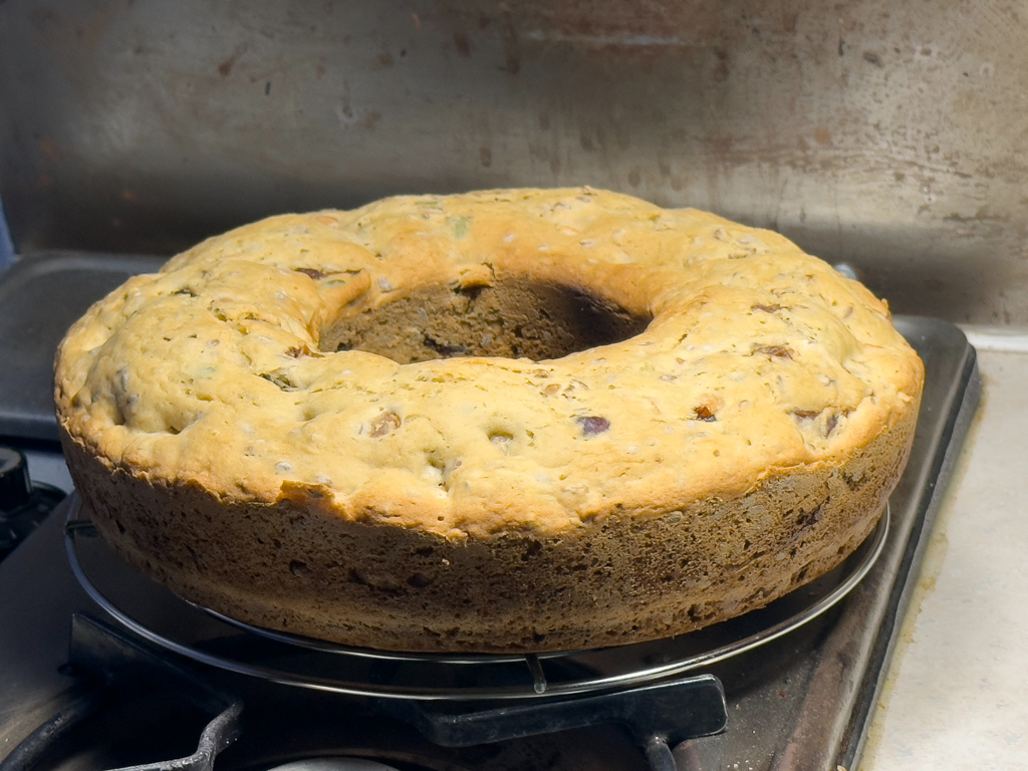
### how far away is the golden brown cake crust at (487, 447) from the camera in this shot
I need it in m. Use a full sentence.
The golden brown cake crust at (487, 447) is at a depth of 0.481 m.

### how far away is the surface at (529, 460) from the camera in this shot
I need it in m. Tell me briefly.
The surface at (529, 460) is at a depth of 0.476 m.

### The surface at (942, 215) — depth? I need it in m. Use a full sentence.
Relative to the camera, the surface at (942, 215) sits at a depth of 0.703 m.

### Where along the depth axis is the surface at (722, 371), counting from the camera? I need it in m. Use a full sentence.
From the lens, the surface at (722, 371) is about 0.506 m away.

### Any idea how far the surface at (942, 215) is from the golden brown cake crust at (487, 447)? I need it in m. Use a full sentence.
The Euclidean distance from the surface at (942, 215) to the golden brown cake crust at (487, 447) measures 0.310 m.

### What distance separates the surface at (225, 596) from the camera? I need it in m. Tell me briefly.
The depth at the surface at (225, 596) is 0.503 m.

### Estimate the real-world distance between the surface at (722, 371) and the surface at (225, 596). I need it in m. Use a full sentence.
Between the surface at (722, 371) and the surface at (225, 596), the distance is 0.171 m.

